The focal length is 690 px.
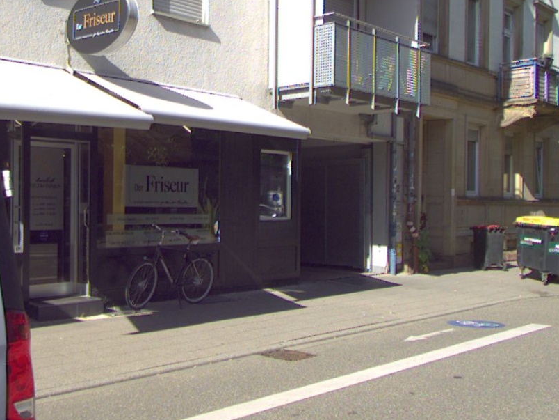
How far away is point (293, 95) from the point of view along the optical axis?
12.4 meters

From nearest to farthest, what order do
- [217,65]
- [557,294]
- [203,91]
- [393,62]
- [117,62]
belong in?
[117,62] < [203,91] < [217,65] < [393,62] < [557,294]

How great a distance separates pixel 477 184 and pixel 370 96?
8.06 meters

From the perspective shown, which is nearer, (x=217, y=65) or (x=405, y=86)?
(x=217, y=65)

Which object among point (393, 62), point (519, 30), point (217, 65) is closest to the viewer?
point (217, 65)

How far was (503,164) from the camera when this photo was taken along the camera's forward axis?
66.4 ft

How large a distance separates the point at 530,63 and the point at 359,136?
657cm

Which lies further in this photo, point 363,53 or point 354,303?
point 363,53

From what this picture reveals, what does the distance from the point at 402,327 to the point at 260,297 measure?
244 centimetres

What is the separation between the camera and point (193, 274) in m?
10.4

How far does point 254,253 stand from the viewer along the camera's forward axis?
1196 cm

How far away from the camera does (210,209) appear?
1143cm

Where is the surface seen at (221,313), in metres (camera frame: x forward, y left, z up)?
(9.67, 0.81, -1.38)

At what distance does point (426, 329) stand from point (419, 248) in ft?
21.9

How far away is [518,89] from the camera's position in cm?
1979

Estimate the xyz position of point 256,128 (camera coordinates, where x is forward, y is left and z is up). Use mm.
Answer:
(9743, 332, 1088)

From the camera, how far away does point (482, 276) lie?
16.0m

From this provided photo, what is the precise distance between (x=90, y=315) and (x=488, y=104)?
13.7m

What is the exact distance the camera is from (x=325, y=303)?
11087 mm

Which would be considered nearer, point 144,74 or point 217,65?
point 144,74

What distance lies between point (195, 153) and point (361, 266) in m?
6.39

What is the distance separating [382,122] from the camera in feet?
50.5

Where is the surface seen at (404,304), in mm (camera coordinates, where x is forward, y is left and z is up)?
(11618, -1889, -1427)
